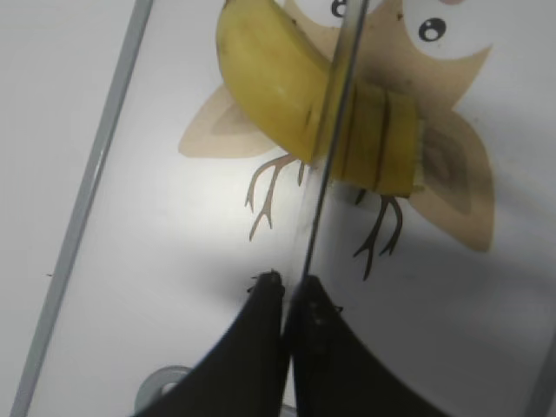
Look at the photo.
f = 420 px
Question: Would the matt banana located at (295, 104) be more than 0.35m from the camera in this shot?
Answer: No.

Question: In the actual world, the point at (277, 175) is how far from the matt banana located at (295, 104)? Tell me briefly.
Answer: About 0.039m.

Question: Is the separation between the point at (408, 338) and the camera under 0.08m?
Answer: No.

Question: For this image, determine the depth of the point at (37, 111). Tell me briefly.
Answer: 0.188m or so.

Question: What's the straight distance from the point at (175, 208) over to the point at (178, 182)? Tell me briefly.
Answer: Close to 0.011m.

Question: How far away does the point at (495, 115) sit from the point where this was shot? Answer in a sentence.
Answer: The depth is 0.169m.

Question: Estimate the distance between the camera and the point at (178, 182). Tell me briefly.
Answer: About 0.183m.

